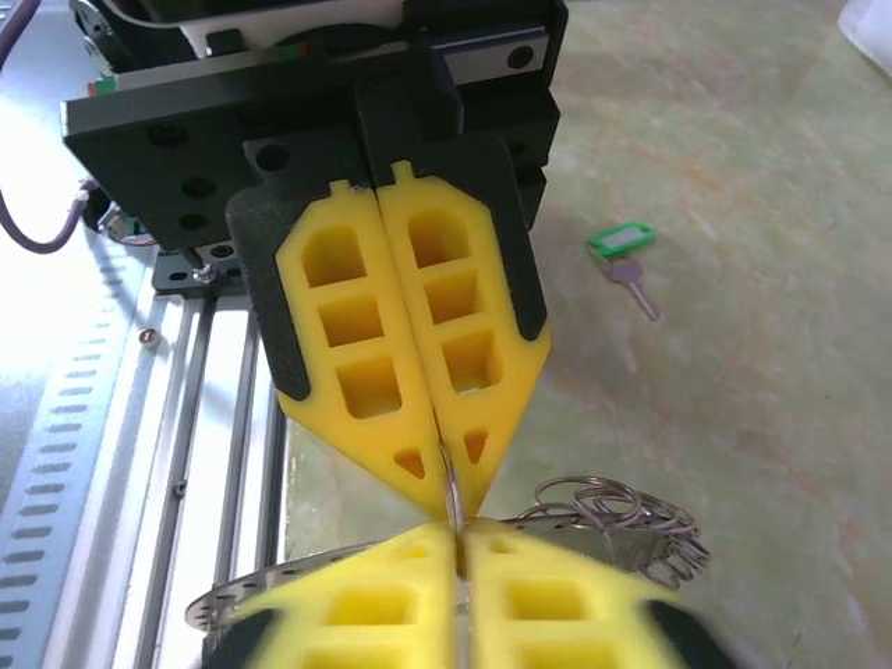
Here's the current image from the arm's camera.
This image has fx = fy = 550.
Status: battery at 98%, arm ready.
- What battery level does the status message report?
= 98%
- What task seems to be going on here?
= Two pairs of yellow gripper fingers seem to be holding or handing over a thin metal object.
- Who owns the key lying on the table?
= The photo can't tell us who owns the key.
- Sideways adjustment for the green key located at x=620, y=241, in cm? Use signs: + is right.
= 10.8
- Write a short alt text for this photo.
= Yellow robot gripper fingers above a marbled tabletop, with metal items nearby.
